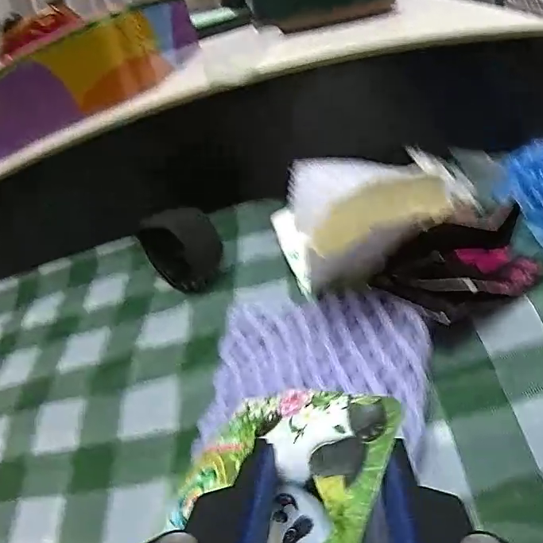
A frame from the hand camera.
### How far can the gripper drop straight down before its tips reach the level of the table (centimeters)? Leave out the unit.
4.7

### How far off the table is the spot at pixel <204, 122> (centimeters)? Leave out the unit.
7.5

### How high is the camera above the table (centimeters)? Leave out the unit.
16.0

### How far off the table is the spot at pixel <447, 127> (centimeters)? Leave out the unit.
3.1

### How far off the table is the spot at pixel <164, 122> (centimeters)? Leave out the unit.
8.4

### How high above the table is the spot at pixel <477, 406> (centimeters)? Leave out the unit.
0.0

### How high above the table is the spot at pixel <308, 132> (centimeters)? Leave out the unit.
4.8

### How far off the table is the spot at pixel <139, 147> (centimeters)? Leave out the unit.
7.3

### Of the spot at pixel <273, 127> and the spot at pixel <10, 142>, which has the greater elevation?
spot at pixel <10, 142>

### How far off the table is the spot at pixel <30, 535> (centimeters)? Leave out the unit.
0.0

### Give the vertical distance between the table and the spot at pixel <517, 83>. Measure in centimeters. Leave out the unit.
5.8

